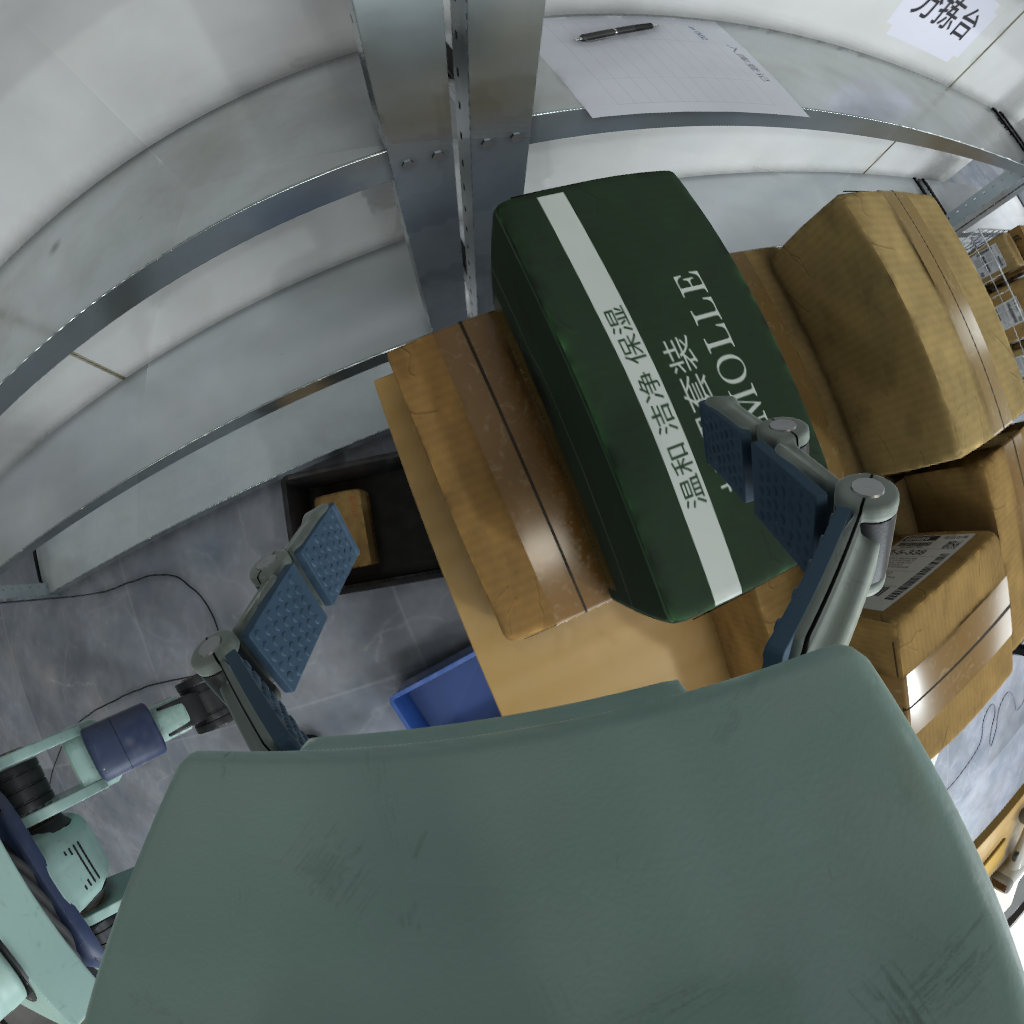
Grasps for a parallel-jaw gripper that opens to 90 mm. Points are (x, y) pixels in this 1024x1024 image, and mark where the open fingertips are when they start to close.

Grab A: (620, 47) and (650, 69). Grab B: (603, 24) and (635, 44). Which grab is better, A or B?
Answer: B

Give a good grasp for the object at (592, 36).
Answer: [[602, 25], [630, 44]]

